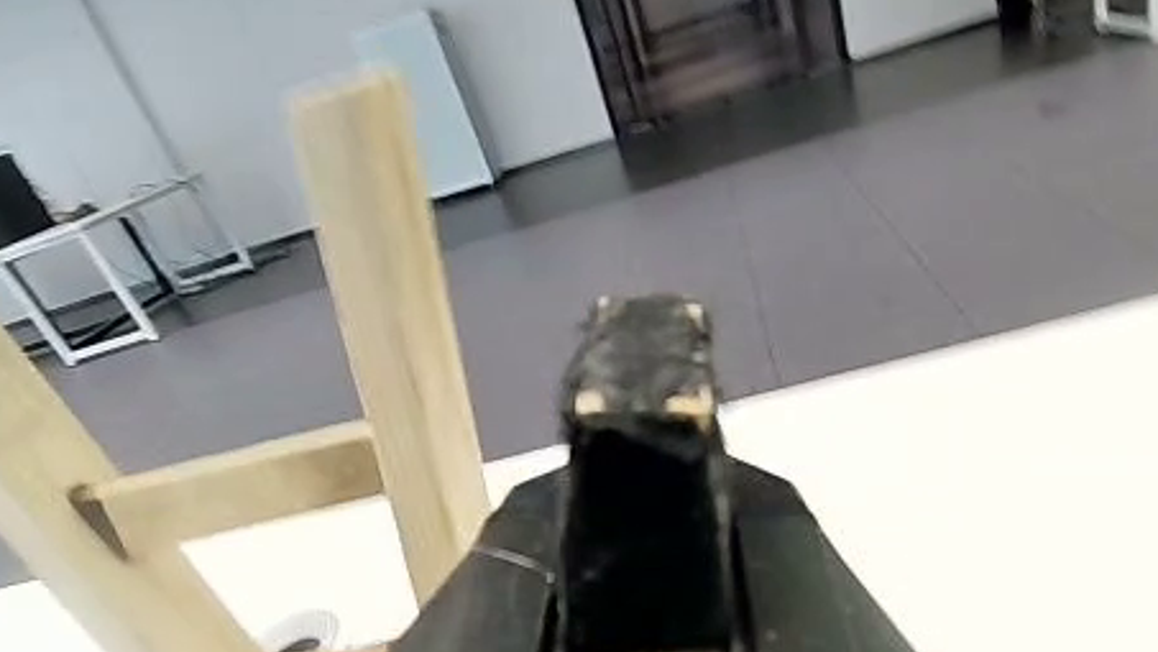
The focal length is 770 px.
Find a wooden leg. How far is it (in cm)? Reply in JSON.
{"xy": [359, 147], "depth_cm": 18.8}
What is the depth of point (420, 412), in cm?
20.8
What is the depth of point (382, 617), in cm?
39.0
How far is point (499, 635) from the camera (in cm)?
6.7
